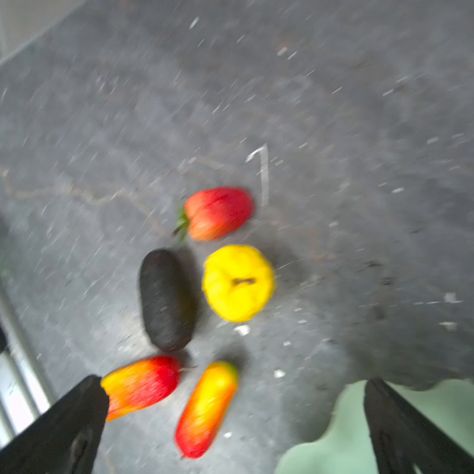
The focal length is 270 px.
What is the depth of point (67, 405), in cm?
7.6
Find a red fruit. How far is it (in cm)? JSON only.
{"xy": [218, 209], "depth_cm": 25.4}
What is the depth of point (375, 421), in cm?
8.6
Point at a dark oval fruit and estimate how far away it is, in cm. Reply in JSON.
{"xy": [168, 301], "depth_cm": 24.5}
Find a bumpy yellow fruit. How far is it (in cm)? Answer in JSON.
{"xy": [239, 273], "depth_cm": 22.6}
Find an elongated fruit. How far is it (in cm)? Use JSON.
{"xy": [200, 423], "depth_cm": 22.7}
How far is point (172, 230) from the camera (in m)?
0.298
